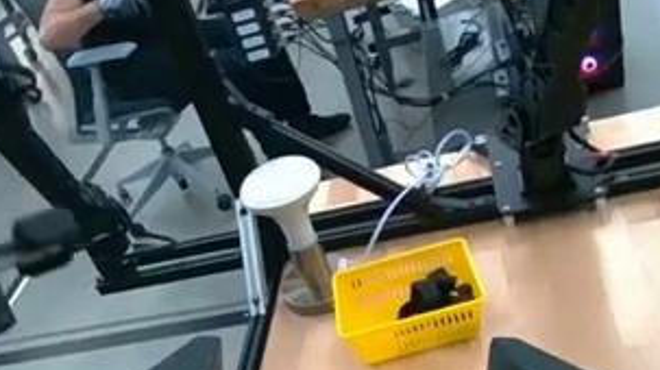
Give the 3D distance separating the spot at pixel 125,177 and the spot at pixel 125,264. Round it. approximately 228 centimeters
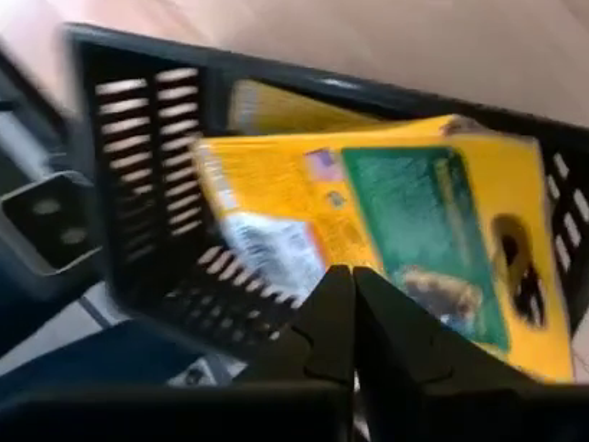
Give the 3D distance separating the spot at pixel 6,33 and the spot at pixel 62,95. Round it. approximately 4 centimeters
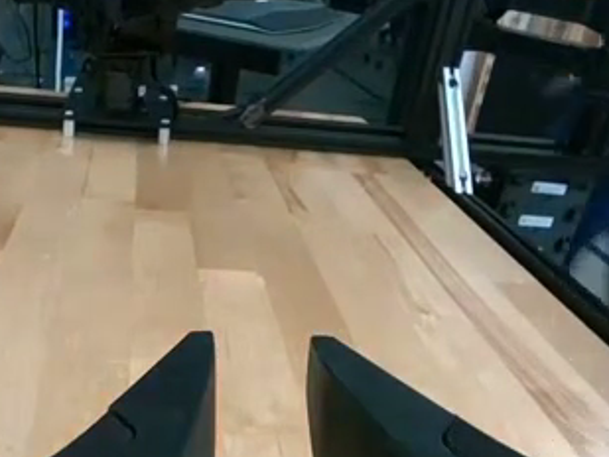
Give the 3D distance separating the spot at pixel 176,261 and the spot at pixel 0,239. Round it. approximately 14 centimeters
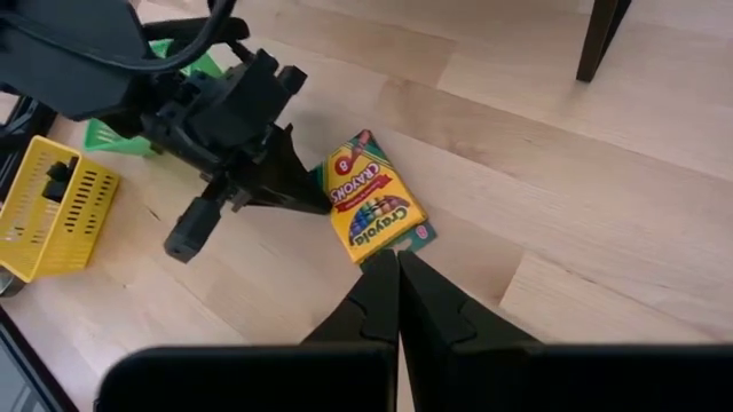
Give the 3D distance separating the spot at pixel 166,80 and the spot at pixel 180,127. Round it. approximately 3 centimeters
